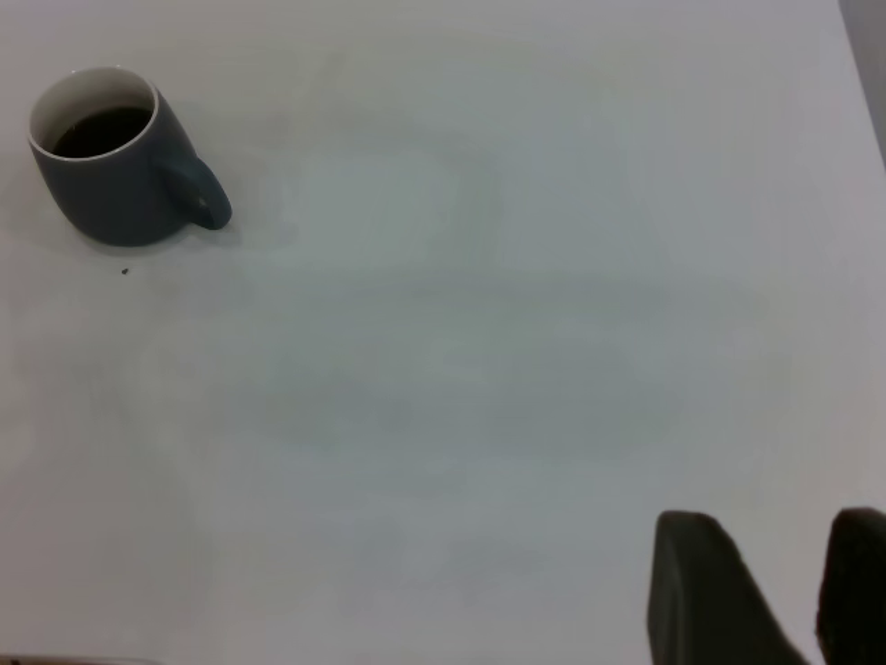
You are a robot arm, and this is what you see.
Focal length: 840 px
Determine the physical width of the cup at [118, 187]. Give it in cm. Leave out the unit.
9.6
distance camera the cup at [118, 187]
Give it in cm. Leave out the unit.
52.7
